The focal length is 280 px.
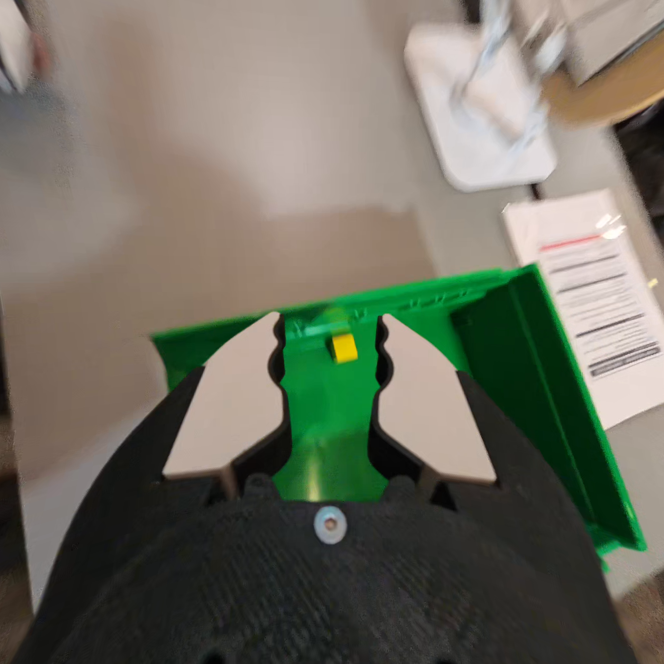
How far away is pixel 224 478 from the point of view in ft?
0.205

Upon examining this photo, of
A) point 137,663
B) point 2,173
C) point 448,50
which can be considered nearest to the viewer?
point 137,663

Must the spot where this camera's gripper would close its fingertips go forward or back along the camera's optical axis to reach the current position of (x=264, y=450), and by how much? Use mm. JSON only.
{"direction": "back", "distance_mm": 77}

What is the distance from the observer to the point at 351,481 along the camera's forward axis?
0.851 feet

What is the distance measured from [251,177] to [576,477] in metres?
0.402

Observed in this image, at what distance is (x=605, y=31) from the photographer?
0.185 m

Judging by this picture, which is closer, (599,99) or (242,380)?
(242,380)

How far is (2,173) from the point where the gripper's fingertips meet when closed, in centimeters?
34.7

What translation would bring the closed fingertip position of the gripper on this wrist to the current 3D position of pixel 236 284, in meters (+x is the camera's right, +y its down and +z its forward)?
(-0.095, -0.040, 0.131)

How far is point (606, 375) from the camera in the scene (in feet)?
1.099

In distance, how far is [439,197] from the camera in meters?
0.339

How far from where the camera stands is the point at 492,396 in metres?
0.282

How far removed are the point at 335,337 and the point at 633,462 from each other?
1.233 feet

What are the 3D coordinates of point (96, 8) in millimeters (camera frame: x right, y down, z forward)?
(-251, -345, 297)

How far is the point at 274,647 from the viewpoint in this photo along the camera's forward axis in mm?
38

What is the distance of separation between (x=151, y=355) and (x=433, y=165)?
37.9 centimetres

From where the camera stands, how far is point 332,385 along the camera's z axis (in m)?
0.273

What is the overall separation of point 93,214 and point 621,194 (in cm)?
65.5

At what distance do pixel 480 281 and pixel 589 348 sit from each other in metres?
0.239

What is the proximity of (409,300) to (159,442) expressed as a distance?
18.8 cm

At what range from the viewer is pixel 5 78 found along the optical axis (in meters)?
0.222

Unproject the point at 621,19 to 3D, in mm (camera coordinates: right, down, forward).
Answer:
(186, -201, 179)

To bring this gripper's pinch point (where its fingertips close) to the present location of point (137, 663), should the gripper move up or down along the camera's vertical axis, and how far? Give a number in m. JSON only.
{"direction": "down", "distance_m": 0.050}

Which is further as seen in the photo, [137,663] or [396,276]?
[396,276]

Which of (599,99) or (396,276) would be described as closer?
(599,99)

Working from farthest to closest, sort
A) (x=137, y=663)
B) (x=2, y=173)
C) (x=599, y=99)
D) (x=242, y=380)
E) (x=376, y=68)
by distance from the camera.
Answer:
(x=376, y=68) → (x=2, y=173) → (x=599, y=99) → (x=242, y=380) → (x=137, y=663)

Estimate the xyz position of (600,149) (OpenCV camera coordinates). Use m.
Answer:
(0.390, -0.266, 0.405)
